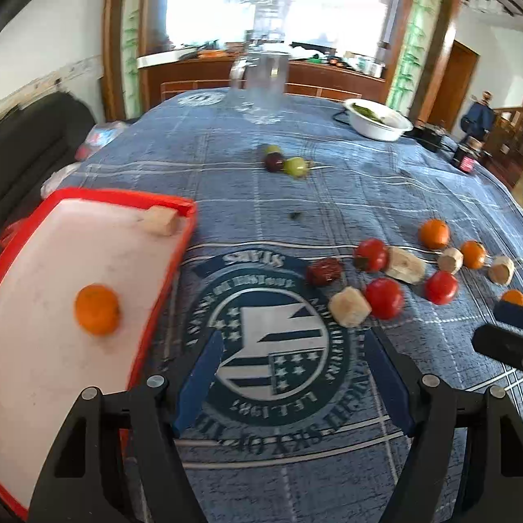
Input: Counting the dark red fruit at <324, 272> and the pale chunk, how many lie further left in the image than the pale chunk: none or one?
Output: none
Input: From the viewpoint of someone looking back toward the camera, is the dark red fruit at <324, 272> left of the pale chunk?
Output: yes
